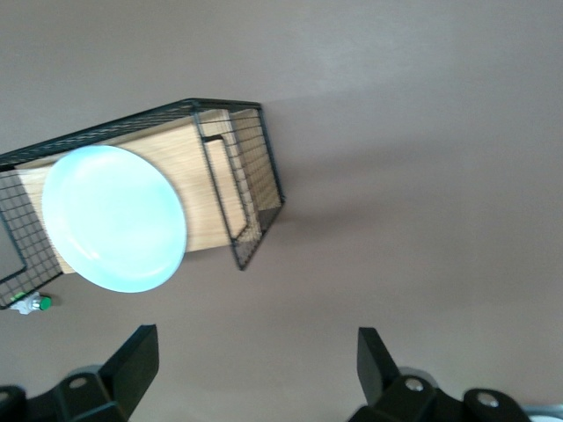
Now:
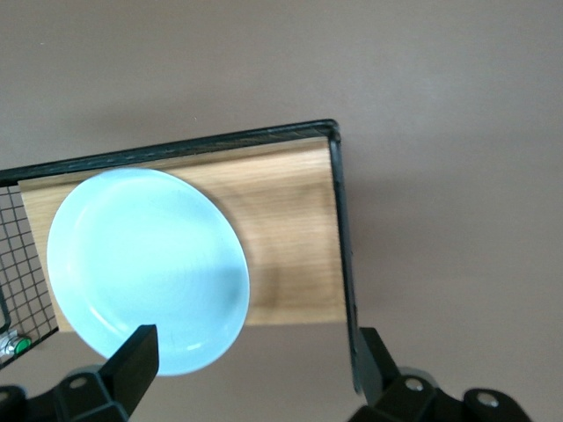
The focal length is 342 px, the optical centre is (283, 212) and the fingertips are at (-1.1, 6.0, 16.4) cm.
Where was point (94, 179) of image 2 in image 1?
[66, 158]
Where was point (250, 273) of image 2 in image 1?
[185, 213]
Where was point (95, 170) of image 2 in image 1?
[67, 152]
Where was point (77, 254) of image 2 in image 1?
[64, 212]
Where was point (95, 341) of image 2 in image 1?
[91, 277]
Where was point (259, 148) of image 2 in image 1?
[174, 122]
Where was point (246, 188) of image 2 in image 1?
[174, 151]
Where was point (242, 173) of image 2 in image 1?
[169, 141]
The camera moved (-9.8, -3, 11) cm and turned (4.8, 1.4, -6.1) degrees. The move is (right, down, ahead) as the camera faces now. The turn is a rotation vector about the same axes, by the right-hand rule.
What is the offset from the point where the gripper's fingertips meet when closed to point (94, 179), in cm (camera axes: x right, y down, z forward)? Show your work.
In image 1: (66, 158)
Lens distortion: small, but the point shifts too little to triangulate reliably
Depth by eye ≈ 28.1 cm
Right of the camera ≈ -15.7 cm
Down from the camera ≈ -2.7 cm
From the fingertips = (right, down, depth) - fingertips = (-15.7, -2.7, 28.1) - (-1.1, 6.0, 16.4) = (-14.6, -8.7, 11.7) cm
If I closed now, would that point be between the fingertips? no
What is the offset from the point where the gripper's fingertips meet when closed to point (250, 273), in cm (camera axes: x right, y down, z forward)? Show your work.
In image 1: (185, 213)
Lens distortion: small
With the camera's turn undone = (185, 213) rotated by (-4.8, -1.4, 6.1) degrees = (175, 231)
Shift in x = 175 - 250 = -75 px
Pixels from centre = 175 - 283 = -108 px
Depth = (focal length × move right - pixels from centre × move ahead) / shift = (342 × (-9.8) - (-108) × 11) / (-75) = (-3351.6 - (-1188)) / (-75) = -2163.6 / (-75) = 28.8 cm
Right of the camera = (x - centre x) × depth / focal length = (250 - 283) × 28.8 / 342 = -2.8 cm
Down from the camera = (y - centre y) × depth / focal length = (273 - 212) × 28.8 / 342 = 5.1 cm
From the fingertips = (right, down, depth) - fingertips = (-2.8, 5.1, 28.8) - (-1.1, 6.0, 16.4) = (-1.7, -0.9, 12.4) cm
If I closed now, would that point be between the fingertips? no
